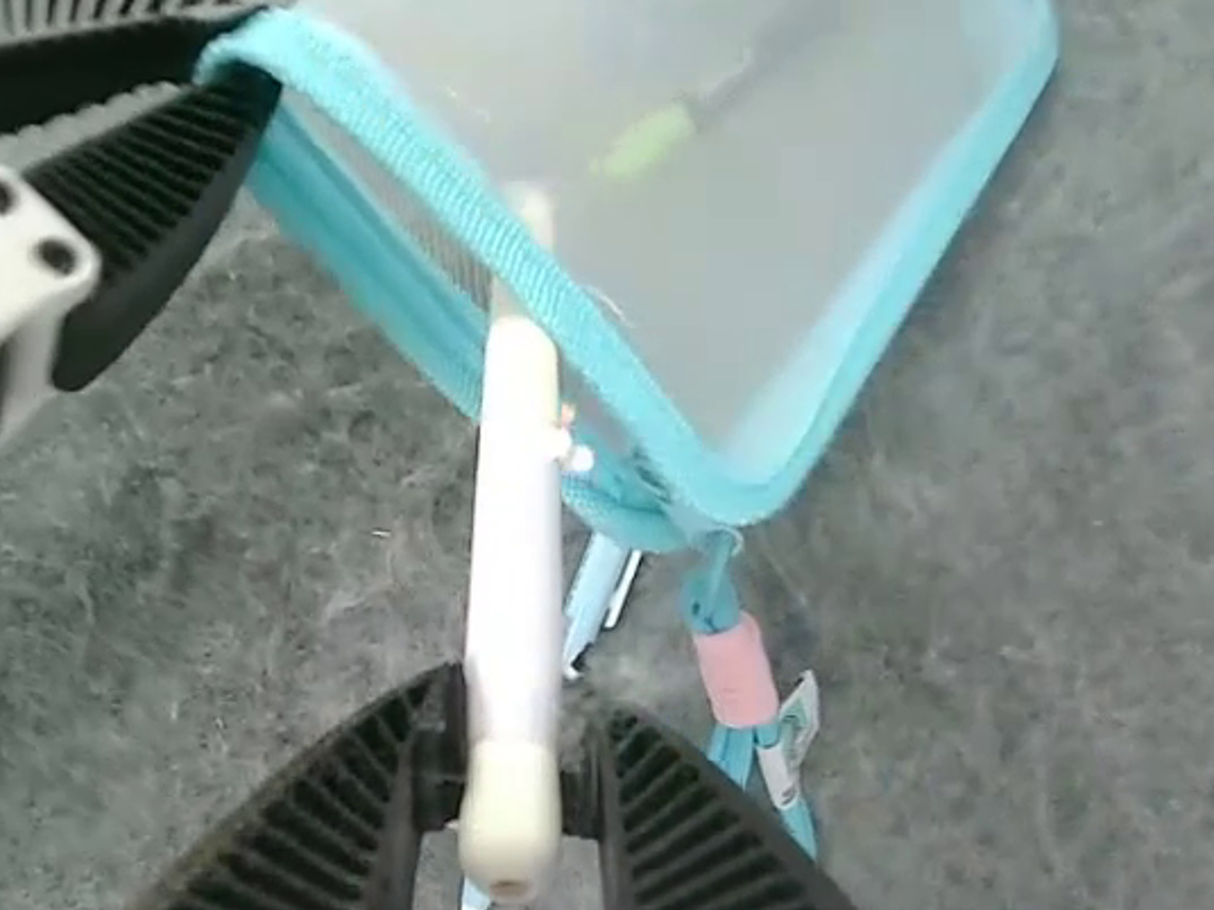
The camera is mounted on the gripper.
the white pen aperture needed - 0.013 metres
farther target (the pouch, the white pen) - The pouch
